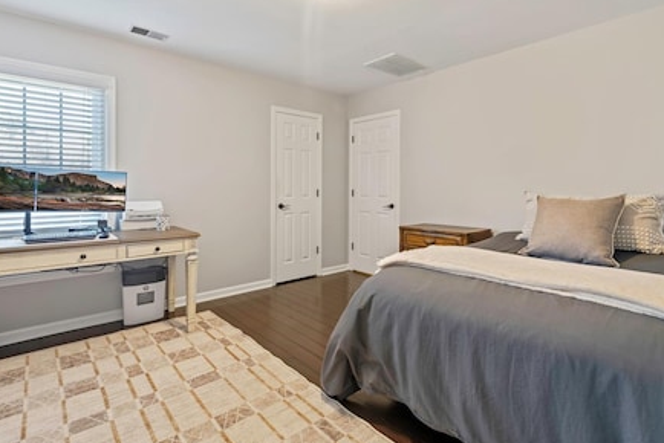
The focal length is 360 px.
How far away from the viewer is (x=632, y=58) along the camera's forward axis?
8.05 feet

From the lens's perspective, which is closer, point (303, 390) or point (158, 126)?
point (303, 390)

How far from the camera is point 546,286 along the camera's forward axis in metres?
1.48

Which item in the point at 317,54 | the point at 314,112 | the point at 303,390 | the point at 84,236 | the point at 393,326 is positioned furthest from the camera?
the point at 314,112

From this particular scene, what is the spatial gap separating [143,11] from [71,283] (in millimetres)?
2214

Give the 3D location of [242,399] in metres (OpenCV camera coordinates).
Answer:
(-0.48, 0.96, 2.07)

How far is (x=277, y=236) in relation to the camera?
430cm

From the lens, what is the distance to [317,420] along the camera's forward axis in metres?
1.87

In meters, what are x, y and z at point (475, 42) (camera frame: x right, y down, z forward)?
(1.28, -1.60, 2.97)

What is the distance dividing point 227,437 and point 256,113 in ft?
10.3

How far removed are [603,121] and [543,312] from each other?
2.20m

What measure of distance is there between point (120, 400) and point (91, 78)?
250 centimetres

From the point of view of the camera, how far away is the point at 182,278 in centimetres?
361

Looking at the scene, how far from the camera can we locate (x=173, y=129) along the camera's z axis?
3.42 metres

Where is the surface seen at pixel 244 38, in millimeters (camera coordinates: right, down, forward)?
(-750, -1591, 2987)

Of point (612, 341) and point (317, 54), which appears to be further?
point (317, 54)

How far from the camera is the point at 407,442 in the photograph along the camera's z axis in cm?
171

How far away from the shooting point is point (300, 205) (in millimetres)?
4503

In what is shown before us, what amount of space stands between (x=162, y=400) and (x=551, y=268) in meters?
2.16

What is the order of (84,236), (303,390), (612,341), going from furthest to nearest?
(84,236) → (303,390) → (612,341)

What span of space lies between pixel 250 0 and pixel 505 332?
2521mm

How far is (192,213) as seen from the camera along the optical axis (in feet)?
11.8
